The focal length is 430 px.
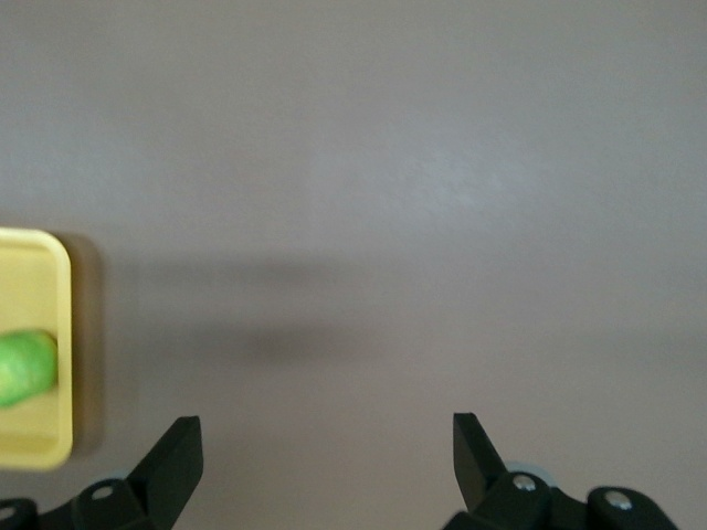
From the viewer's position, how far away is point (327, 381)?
1.579ft

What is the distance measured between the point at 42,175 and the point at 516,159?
0.511m

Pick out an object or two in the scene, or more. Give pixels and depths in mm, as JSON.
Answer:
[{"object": "apple", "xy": [24, 368], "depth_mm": 427}]

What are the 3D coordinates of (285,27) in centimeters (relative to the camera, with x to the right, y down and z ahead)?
(-7.3, -24.7, 43.8)

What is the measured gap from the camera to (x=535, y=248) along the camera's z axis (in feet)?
1.501

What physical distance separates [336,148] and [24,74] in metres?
0.341

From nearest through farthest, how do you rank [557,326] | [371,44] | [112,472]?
[371,44], [557,326], [112,472]

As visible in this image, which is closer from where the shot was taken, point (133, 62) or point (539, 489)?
point (539, 489)

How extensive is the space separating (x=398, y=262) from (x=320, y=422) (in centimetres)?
20.3

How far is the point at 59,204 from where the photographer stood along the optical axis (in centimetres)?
46.6

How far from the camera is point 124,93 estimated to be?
1.477 feet

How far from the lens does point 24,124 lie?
17.98 inches

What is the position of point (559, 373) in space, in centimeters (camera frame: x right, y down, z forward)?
(22.6, 11.9, 47.2)

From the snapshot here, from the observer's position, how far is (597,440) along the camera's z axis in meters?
0.480

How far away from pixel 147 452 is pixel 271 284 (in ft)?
0.825

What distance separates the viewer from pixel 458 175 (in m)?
0.451

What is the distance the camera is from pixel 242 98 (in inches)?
17.62
